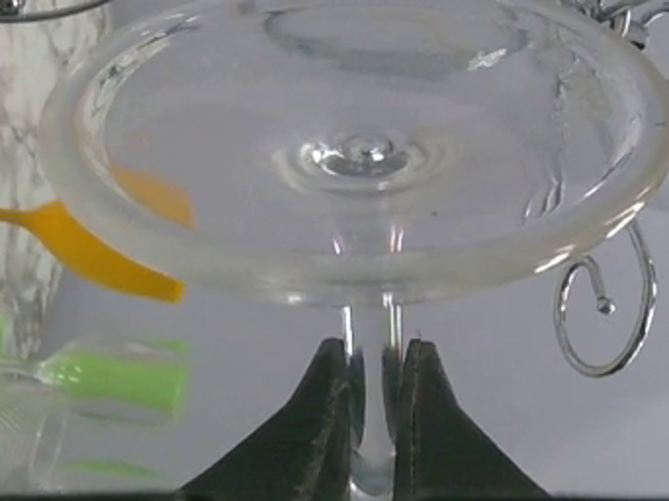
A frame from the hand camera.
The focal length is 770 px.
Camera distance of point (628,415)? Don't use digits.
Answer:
Ninety-seven centimetres.
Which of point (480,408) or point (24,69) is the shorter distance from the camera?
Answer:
Point (24,69).
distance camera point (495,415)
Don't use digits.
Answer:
Ninety-six centimetres.
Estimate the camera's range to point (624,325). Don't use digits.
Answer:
One hundred two centimetres.
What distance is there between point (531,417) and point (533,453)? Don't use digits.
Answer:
Four centimetres.
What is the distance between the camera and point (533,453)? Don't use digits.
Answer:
Ninety-four centimetres.
